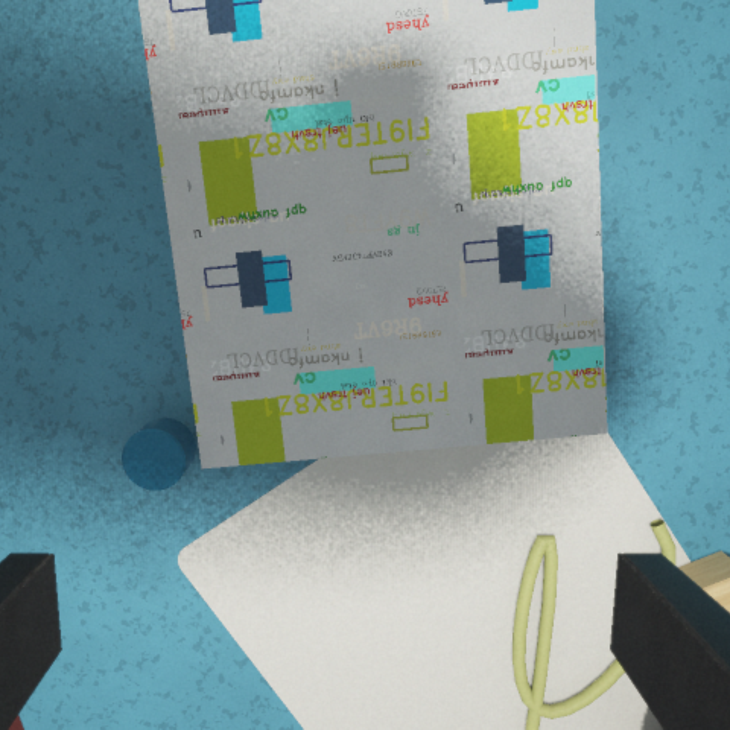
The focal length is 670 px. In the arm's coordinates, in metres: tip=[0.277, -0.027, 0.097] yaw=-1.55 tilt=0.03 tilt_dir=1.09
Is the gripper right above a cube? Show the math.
Cube: pixel (726, 584)
Spot straight below the gripper: (345, 391)
Offset right in the image ≈ 0.170 m
Offset up in the image ≈ -0.090 m
Image right, in the arm's axes = (cos(yaw), sin(yaw)) = (cos(-1.55), sin(-1.55)) = (0.021, -1.000)
Image up, in the arm's axes = (-sin(yaw), cos(yaw)) = (1.000, 0.021)
Move = offset right · image right + offset up · image up = 0.170 · (0.021, -1.000) + (-0.090) · (1.000, 0.021) = (-0.086, -0.172) m
New position = tip + move = (0.277, -0.027) + (-0.086, -0.172) = (0.191, -0.199) m
Distance to move = √((-0.086)² + (-0.172)²) = 0.192 m
Lined up (within 0.02 m)? 0.192 ≥ 0.02, so no
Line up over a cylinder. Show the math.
Cylinder: pixel (158, 453)
Spot straight below the gripper: (345, 391)
Offset right in the image ≈ -0.083 m
Offset up in the image ≈ -0.032 m
Image right, in the arm's axes = (cos(yaw), sin(yaw)) = (cos(-1.55), sin(-1.55)) = (0.021, -1.000)
Image up, in the arm's axes = (-sin(yaw), cos(yaw)) = (1.000, 0.021)
Move = offset right · image right + offset up · image up = -0.083 · (0.021, -1.000) + (-0.032) · (1.000, 0.021) = (-0.034, 0.082) m
New position = tip + move = (0.277, -0.027) + (-0.034, 0.082) = (0.243, 0.055) m
Distance to move = √((-0.034)² + 0.082²) = 0.089 m
Lined up already (within 0.02 m)? 0.089 ≥ 0.02, so no
